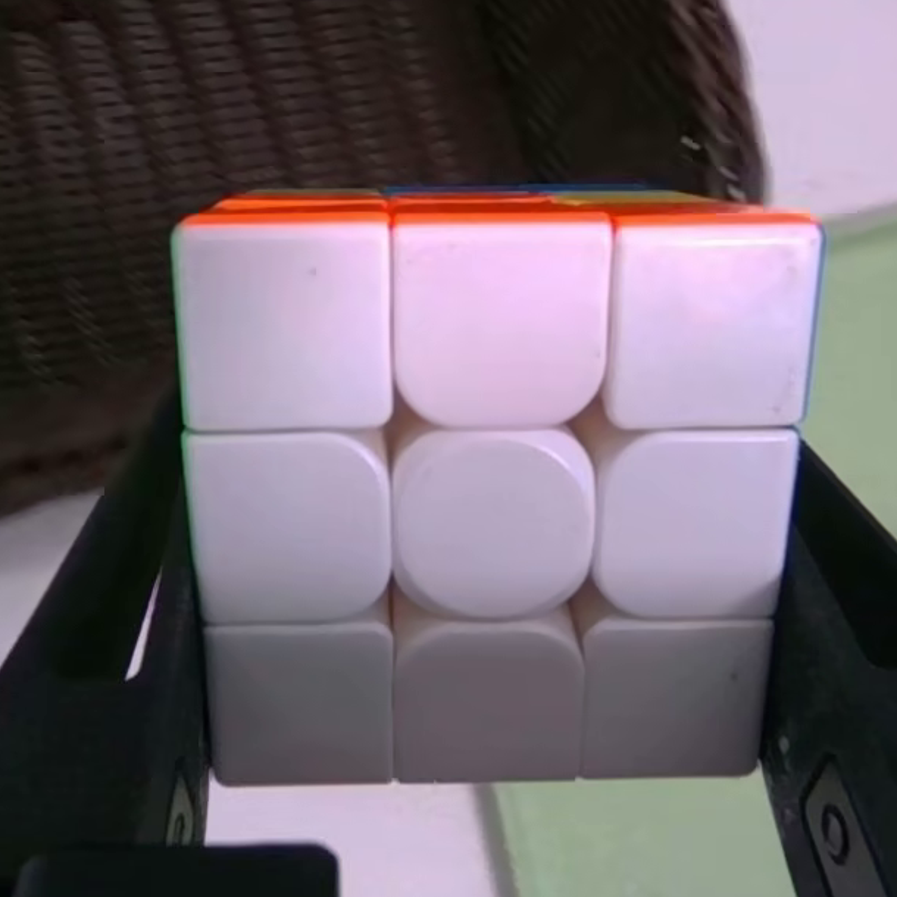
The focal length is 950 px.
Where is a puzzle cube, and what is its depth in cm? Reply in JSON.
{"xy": [490, 522], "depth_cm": 9.7}
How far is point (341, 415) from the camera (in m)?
0.093
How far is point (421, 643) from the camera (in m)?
0.101
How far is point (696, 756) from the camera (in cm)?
10.5
